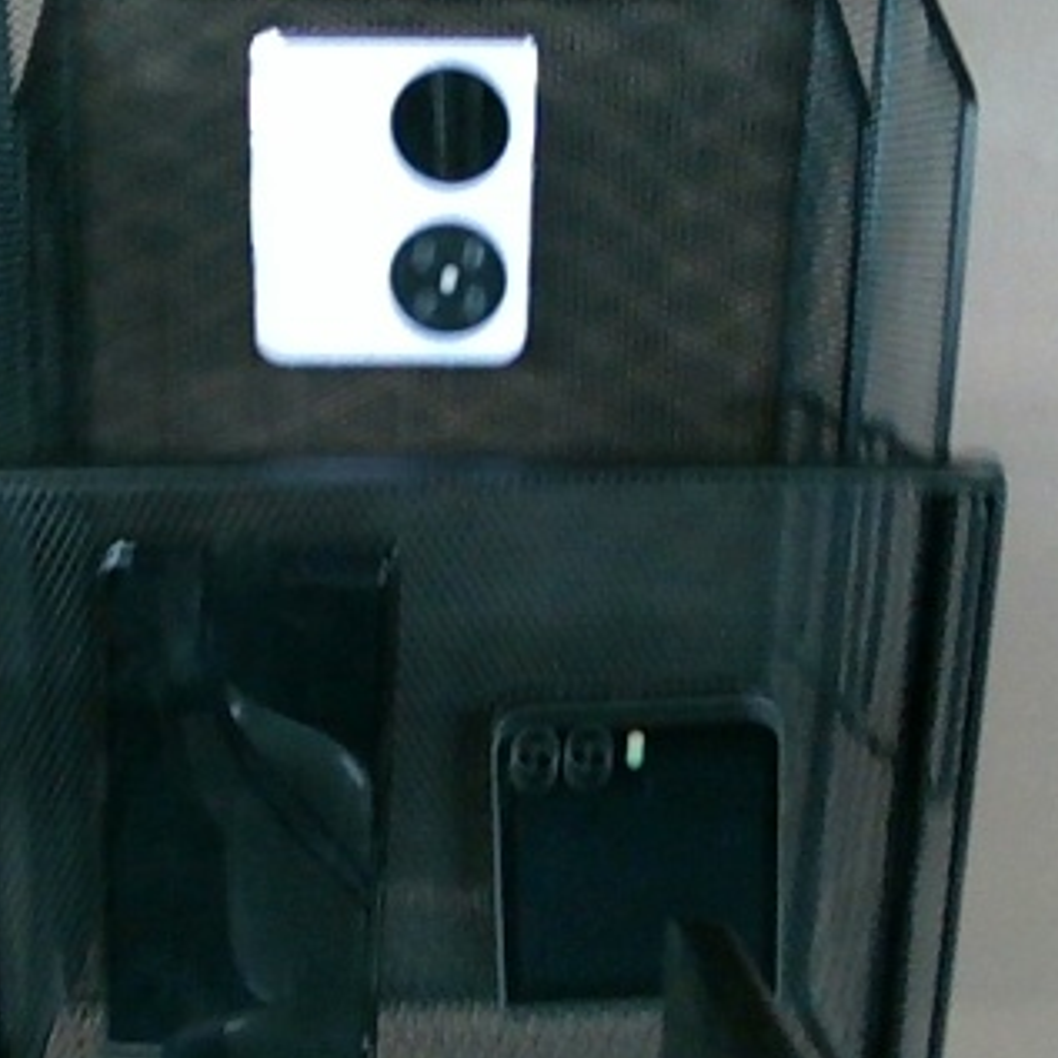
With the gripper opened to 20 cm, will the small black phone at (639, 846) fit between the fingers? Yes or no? Yes
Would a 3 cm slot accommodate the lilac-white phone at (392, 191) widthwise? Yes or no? No
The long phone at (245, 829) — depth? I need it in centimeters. 33.1
